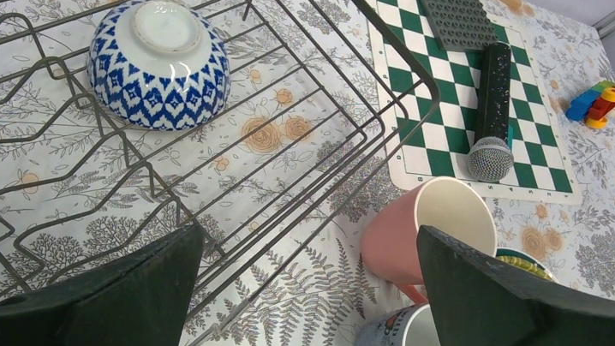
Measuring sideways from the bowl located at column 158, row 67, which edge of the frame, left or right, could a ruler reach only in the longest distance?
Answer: right
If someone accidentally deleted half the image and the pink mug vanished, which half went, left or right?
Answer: right
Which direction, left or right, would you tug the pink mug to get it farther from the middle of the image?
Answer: right
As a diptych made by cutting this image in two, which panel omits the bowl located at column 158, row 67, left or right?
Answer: right
